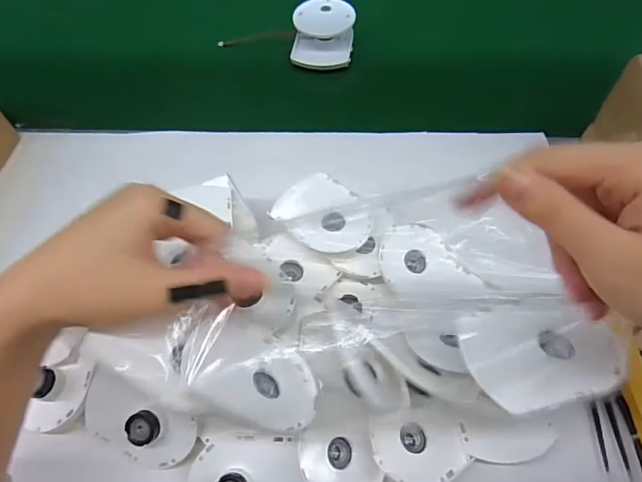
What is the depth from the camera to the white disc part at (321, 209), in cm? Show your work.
Opposite edges: (288, 188), (364, 244)
Physical size across the view: about 7.2 cm
Size in the image = sqrt((364 - 288)^2 + (244 - 188)^2) = 94 px
Focal length: about 440 px
Depth = focal length * physical size / size in the image = 440 * 7.2 / 94 = 33.7 cm
